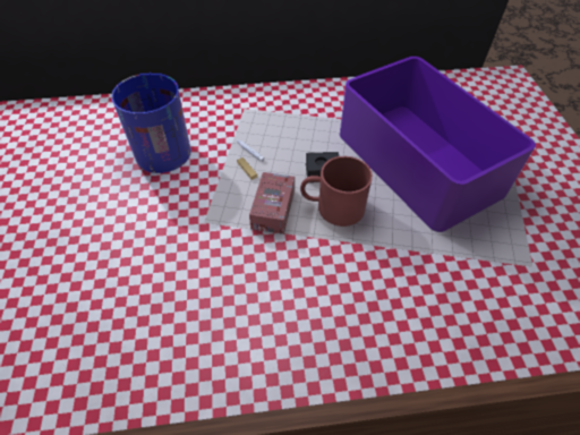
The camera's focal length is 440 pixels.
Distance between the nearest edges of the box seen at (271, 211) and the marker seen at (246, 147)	6.8 centimeters
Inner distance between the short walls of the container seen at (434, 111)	31.9 centimeters
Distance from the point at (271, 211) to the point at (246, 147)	21.5 centimeters
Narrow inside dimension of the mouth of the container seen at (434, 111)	18.5 centimeters
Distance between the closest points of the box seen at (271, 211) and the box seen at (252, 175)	2.8 centimeters
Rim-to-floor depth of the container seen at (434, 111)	12.8 centimeters
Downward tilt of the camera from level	52 degrees
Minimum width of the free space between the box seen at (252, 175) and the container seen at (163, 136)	10.4 centimeters
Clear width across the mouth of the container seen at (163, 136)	11.9 centimeters
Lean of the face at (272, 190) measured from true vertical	90 degrees
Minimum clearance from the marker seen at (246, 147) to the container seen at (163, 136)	9.9 centimeters
